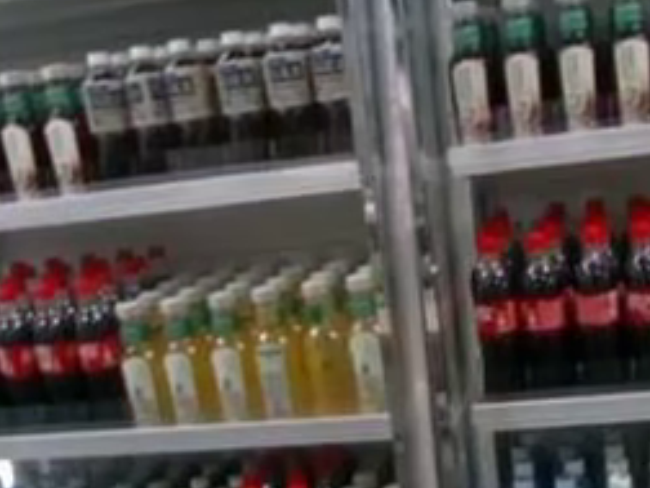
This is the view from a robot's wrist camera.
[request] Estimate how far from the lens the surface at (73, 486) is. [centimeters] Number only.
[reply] 155.8
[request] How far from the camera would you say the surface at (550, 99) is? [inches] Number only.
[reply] 46.5
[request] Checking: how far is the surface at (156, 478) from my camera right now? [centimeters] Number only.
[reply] 156.0
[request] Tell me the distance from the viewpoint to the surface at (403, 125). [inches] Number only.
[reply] 42.5
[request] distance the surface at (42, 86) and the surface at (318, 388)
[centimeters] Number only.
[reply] 61.9
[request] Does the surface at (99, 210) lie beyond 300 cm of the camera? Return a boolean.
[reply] false
